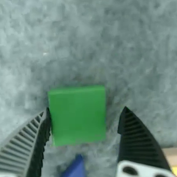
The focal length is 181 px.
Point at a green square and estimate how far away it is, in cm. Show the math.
Pixel: (77, 115)
Endpoints: (76, 87), (81, 143)
Apparent size = sqrt((81 - 76)^2 + (143 - 87)^2) = 56 px
True size: about 3.6 cm
Depth = focal length * true size / apparent size = 181 * 3.6 / 56 = 11.6 cm
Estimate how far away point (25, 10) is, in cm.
10.1
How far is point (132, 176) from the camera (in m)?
0.070
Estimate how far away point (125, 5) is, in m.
0.105
